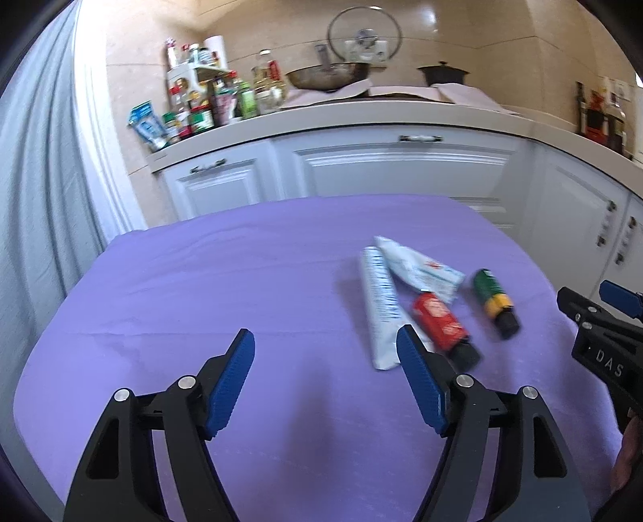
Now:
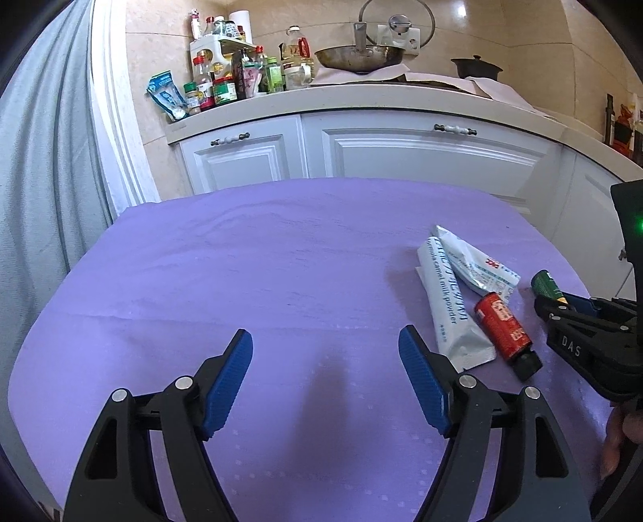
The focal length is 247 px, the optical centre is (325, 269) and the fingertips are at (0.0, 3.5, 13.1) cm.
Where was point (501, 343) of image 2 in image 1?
[436, 338]
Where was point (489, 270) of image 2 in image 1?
[430, 271]
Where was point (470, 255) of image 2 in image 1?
[412, 259]
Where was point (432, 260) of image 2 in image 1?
[366, 268]
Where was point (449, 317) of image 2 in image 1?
[381, 317]
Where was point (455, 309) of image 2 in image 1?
[386, 310]
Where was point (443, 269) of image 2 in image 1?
[376, 275]
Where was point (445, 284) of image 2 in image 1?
[377, 288]
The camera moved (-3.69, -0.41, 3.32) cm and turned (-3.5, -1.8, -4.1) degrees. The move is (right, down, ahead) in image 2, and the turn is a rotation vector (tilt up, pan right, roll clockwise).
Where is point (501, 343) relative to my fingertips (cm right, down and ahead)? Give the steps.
Match in image 1: (436, 338)
Lens distortion: too large to triangulate
Estimated depth ≈ 13.2 cm
Right of the camera ≈ 12.0 cm
Down from the camera ≈ 5.1 cm
From the fingertips = (right, down, depth) - fingertips = (12.0, 5.1, 13.2) - (0.0, 3.5, 13.1) = (12.0, 1.6, 0.1) cm
Would the fingertips close on that exact spot? no
